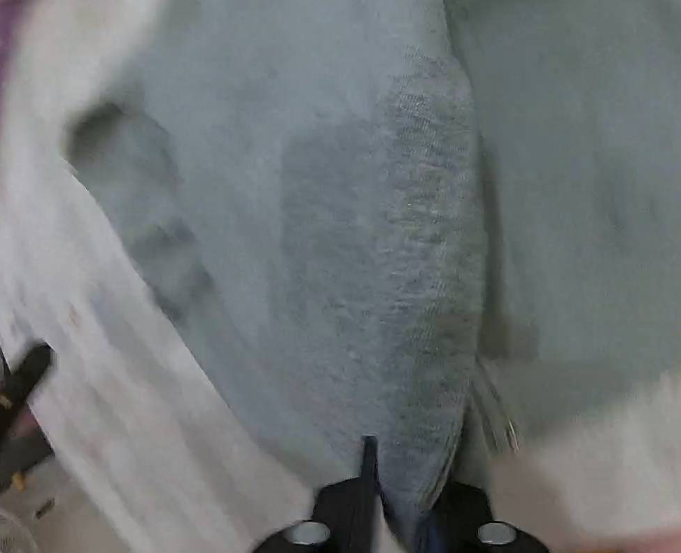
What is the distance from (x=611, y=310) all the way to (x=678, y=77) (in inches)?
4.56

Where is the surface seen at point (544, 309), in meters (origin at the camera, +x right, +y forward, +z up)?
(0.098, 0.192, -0.014)

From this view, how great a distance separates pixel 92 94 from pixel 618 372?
47.8 centimetres

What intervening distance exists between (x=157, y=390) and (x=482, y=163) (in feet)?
1.27

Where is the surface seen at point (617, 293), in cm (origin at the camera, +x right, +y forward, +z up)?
(12.7, 17.0, -0.4)

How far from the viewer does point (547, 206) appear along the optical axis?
179mm

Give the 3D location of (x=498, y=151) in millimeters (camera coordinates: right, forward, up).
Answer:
(70, 183, 59)

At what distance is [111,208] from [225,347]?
17.5cm

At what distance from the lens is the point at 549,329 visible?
0.632 feet

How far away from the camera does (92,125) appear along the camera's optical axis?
342 millimetres

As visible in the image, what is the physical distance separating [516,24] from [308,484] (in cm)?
34.5

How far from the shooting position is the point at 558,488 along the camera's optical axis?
21.4 centimetres

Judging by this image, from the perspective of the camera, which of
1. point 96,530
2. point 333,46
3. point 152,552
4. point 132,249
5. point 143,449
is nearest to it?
point 333,46

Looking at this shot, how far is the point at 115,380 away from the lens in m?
0.48

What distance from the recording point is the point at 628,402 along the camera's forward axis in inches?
7.03

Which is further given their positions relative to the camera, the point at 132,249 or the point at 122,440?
the point at 122,440

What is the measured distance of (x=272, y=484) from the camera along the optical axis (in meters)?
0.36

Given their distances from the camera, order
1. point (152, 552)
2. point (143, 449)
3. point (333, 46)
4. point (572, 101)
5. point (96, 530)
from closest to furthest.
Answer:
point (572, 101)
point (333, 46)
point (143, 449)
point (152, 552)
point (96, 530)

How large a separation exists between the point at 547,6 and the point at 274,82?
0.14m

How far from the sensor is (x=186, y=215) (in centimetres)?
29.7

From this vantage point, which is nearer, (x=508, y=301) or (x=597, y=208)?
(x=597, y=208)

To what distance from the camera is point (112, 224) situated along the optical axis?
1.186ft

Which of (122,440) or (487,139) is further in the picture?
(122,440)
